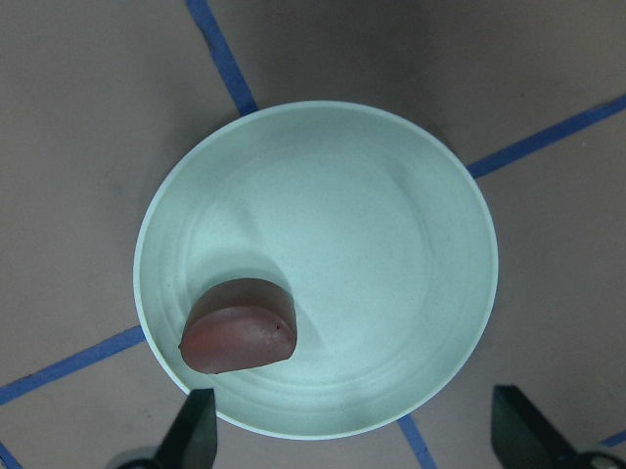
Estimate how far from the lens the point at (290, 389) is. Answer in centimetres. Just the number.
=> 28.4
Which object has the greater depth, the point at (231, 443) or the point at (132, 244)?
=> point at (231, 443)
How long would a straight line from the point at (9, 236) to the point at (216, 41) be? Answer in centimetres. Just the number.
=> 15.5
